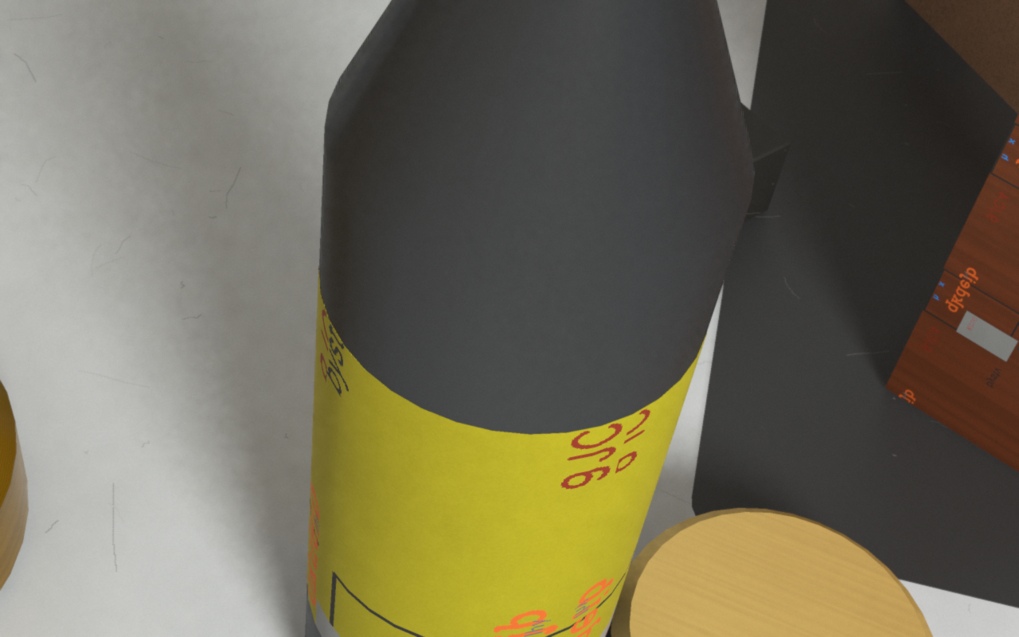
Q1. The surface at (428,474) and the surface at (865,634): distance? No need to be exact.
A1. roughly 16 centimetres

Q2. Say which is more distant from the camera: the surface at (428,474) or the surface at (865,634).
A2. the surface at (865,634)

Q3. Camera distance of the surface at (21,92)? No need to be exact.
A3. roughly 53 centimetres

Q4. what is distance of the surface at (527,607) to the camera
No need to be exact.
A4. roughly 31 centimetres

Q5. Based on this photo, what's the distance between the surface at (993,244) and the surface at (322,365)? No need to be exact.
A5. roughly 22 centimetres

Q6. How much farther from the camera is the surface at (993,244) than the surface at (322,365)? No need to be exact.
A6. roughly 13 centimetres

